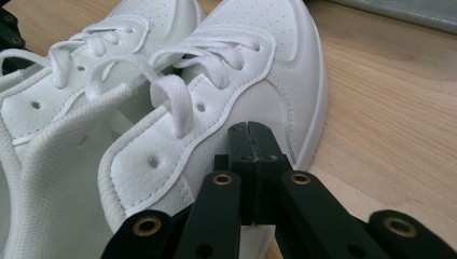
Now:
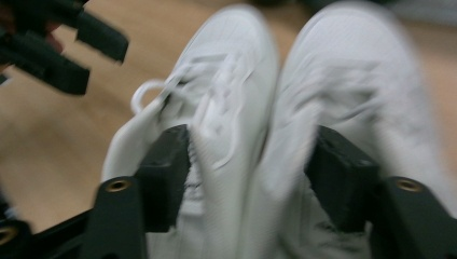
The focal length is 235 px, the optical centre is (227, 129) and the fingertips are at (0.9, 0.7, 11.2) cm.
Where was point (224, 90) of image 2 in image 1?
[85, 62]
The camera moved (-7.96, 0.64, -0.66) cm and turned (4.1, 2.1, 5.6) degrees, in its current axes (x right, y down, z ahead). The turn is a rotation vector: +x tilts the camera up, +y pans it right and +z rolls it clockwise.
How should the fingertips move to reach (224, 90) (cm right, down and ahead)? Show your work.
In image 1: (85, 62)
Lens distortion: small
With the camera's turn undone = (85, 62) rotated by (-4.1, -2.1, -5.6) degrees = (70, 93)
Shift in x = 70 − 224 = -154 px
Pixels from centre = 70 − 227 = -157 px
Depth = (focal length × move right − pixels from centre × move ahead) / shift = (235 × (-7.96) − (-157) × (-0.66)) / (-154) = (-1870.6 − 103.62) / (-154) = -1974.22 / (-154) = 12.8 cm
Right of the camera = (x − centre x) × depth / focal length = (224 − 227) × 12.8 / 235 = -0.2 cm
Down from the camera = (y − centre y) × depth / focal length = (90 − 129) × 12.8 / 235 = -2.1 cm
From the fingertips = (right, down, depth) − fingertips = (-0.2, -2.1, 12.8) − (0.9, 0.7, 11.2) = (-1.1, -2.8, 1.6) cm
Between the fingers? no
